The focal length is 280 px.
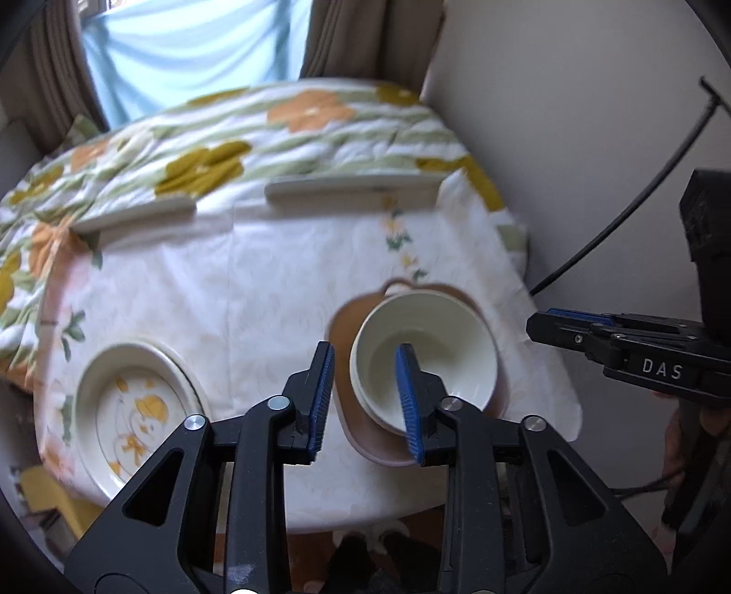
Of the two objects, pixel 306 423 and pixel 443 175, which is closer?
pixel 306 423

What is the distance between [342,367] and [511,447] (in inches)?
6.26

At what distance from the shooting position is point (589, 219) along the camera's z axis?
535 millimetres

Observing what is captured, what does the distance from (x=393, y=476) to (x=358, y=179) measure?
0.354 metres

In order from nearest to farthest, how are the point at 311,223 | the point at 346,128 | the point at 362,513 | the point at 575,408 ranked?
the point at 362,513
the point at 575,408
the point at 311,223
the point at 346,128

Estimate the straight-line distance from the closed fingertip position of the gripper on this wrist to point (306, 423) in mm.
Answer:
61

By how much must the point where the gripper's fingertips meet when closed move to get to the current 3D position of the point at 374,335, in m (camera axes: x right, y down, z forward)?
(0.007, 0.007, 0.088)

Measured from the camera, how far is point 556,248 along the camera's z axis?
2.183 feet

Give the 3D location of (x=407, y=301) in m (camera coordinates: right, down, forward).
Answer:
(0.033, 0.016, 0.224)

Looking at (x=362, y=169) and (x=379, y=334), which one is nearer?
(x=379, y=334)

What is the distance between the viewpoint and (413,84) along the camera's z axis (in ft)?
3.592

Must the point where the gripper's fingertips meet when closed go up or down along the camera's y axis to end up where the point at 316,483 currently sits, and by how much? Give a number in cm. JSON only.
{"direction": "down", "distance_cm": 14.8}

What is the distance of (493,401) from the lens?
0.656 ft

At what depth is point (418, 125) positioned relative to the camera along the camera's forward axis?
85.7 centimetres

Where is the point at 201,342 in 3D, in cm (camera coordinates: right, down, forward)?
(-17.2, 6.5, 25.4)

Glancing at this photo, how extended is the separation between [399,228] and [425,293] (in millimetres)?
165

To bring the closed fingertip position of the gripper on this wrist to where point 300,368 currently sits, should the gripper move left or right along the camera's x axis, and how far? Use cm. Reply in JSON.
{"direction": "left", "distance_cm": 6.3}

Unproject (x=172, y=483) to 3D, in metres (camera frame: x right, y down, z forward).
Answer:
(-0.051, 0.054, 0.046)

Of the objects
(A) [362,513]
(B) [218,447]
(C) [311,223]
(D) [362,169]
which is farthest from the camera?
(D) [362,169]

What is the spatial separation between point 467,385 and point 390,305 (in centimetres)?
9.2

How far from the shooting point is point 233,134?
0.714 m

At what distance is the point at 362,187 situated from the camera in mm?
376

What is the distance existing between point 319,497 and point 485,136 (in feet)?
3.483

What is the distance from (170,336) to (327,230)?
0.231 metres

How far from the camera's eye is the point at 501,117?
2.413 feet

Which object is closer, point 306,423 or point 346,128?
point 306,423

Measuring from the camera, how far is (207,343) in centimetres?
25.5
